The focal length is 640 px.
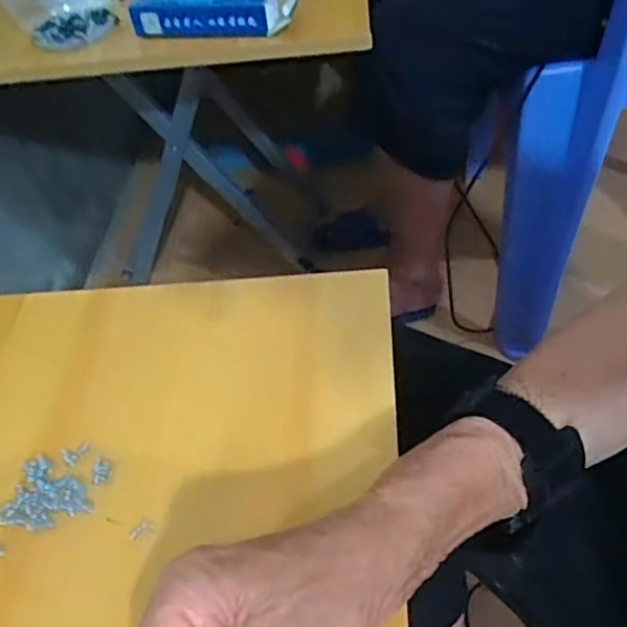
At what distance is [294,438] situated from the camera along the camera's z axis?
34.2 centimetres

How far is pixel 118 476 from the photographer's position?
1.105 feet

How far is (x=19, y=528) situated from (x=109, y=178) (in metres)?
0.93

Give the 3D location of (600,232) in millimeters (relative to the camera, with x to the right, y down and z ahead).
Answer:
(482, -133, 1068)

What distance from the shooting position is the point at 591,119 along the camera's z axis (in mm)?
768

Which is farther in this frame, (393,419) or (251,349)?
(251,349)

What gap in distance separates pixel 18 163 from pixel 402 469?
91.8 centimetres

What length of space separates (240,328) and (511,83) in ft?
1.70

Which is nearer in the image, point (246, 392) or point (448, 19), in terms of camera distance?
point (246, 392)

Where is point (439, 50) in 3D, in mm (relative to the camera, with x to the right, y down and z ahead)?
(136, -277, 715)

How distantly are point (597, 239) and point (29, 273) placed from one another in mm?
916

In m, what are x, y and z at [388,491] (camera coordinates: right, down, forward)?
(0.029, 0.070, 0.243)

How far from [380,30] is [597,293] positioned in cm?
59.5

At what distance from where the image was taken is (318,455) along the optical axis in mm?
334

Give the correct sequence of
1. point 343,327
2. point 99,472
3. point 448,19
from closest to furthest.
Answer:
1. point 99,472
2. point 343,327
3. point 448,19

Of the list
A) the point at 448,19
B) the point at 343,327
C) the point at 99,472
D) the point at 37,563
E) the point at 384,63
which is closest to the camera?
the point at 37,563

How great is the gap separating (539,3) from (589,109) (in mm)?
174

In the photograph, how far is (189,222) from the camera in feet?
4.06

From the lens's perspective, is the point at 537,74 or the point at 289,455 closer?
the point at 289,455

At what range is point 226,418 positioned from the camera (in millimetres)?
357

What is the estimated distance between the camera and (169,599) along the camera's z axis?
0.21 meters

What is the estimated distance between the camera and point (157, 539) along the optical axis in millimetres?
308

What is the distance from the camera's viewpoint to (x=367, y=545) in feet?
0.73
